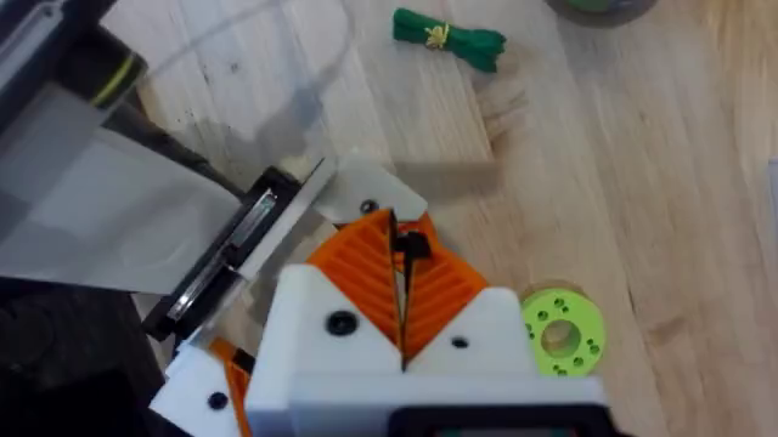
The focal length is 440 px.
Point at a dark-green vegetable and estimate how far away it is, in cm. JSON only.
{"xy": [449, 38], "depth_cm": 38.4}
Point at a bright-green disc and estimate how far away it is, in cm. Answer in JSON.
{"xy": [562, 330], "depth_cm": 42.7}
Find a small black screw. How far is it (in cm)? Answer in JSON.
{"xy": [412, 244], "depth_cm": 18.0}
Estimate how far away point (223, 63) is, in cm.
39.4
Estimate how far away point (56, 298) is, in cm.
122.7
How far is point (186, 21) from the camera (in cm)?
39.0
